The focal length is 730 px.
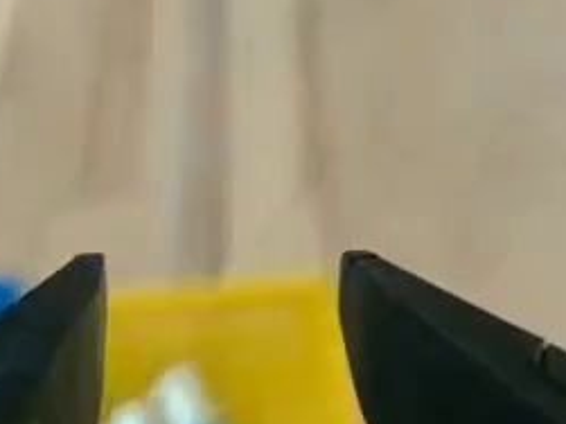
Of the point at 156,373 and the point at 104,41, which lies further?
the point at 104,41

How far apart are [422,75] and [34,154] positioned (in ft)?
0.661

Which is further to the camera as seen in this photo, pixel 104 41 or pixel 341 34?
pixel 104 41

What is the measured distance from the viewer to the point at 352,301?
10.5 cm

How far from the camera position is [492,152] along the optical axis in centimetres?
33.6

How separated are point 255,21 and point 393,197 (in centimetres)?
13.1

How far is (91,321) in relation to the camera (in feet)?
0.284

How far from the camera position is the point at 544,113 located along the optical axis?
0.340 metres

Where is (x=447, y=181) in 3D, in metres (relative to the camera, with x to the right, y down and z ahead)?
(0.069, -0.014, 0.331)

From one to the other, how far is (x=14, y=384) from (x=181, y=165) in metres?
0.298

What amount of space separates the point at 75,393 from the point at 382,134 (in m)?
0.283

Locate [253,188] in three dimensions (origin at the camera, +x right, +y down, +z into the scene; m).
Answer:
(-0.015, -0.011, 0.346)

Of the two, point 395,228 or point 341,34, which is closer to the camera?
point 395,228

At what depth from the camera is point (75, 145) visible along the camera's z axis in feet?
1.231

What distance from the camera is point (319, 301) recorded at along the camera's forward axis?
26.1 cm

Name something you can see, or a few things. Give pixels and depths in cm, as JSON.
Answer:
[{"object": "yellow bin", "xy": [283, 314], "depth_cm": 26.9}]

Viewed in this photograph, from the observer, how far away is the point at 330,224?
13.02 inches

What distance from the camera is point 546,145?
1.091 ft
